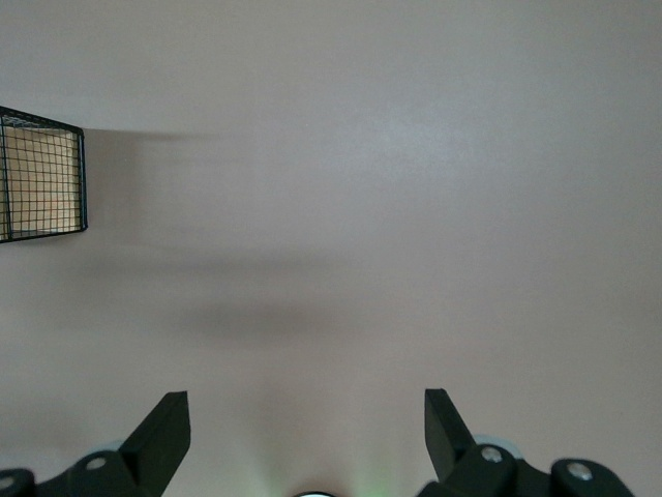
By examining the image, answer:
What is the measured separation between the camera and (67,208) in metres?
0.612

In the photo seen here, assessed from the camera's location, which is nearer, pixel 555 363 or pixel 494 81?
pixel 494 81

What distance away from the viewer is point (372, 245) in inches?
24.69

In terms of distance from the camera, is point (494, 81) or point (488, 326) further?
point (488, 326)

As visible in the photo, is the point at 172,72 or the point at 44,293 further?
the point at 44,293

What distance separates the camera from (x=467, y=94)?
1.932 ft

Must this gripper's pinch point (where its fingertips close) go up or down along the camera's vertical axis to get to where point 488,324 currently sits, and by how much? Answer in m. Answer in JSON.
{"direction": "down", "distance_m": 0.060}

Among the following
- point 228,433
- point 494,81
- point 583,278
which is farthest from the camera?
point 228,433

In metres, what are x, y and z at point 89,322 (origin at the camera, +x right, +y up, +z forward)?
(-0.407, -0.121, 0.661)

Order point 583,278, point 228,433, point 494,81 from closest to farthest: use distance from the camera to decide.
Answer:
point 494,81, point 583,278, point 228,433

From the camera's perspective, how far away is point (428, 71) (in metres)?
0.586

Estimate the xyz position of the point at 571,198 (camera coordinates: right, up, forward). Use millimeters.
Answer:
(363, 79, 607)

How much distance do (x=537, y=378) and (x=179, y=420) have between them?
2.164 feet

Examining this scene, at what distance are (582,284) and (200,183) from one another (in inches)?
24.43

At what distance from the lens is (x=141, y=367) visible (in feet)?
2.198

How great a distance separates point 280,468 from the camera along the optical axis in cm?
69.1

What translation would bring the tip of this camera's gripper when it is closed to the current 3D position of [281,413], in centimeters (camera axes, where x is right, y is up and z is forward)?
(-7.7, -21.7, 51.1)

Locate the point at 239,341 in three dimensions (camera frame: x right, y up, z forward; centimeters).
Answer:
(-15.5, -15.0, 65.8)

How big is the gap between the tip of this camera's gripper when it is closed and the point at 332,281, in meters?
0.474

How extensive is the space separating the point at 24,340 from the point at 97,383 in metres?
0.142

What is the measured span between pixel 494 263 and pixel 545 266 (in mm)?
80

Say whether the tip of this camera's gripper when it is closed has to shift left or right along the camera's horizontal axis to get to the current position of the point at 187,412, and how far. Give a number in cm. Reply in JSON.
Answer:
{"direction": "left", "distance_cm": 4.4}

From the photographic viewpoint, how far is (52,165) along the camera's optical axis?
59.2 centimetres

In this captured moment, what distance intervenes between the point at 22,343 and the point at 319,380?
50.6 centimetres

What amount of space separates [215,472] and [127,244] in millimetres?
421

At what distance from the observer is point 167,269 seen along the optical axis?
64.4 cm

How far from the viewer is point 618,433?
66.1 centimetres
